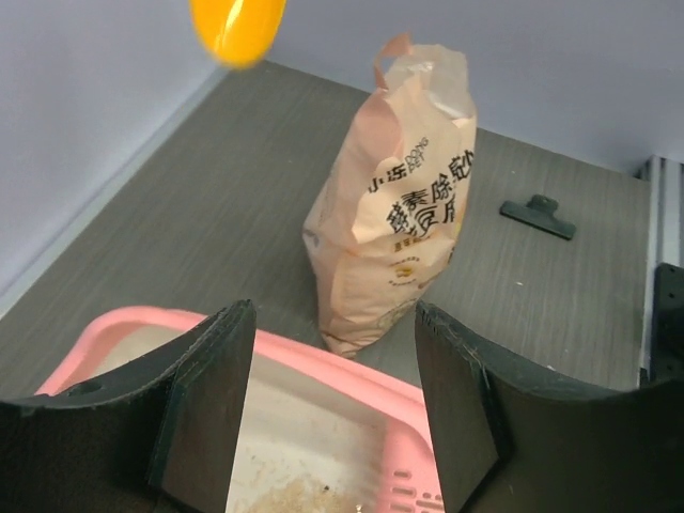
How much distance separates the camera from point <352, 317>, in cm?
It's about 42.4 centimeters away.
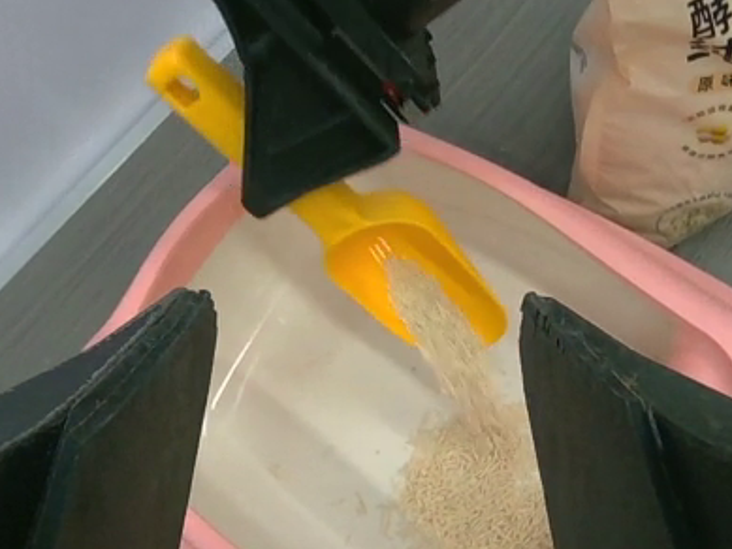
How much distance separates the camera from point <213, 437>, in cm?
It's about 52.1 centimeters away.
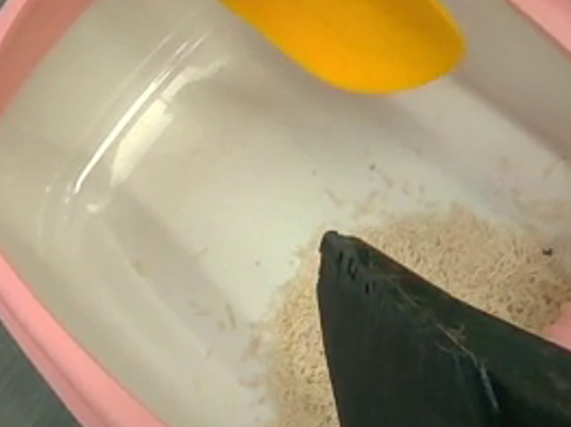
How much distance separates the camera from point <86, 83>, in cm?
It's about 48.9 centimeters away.
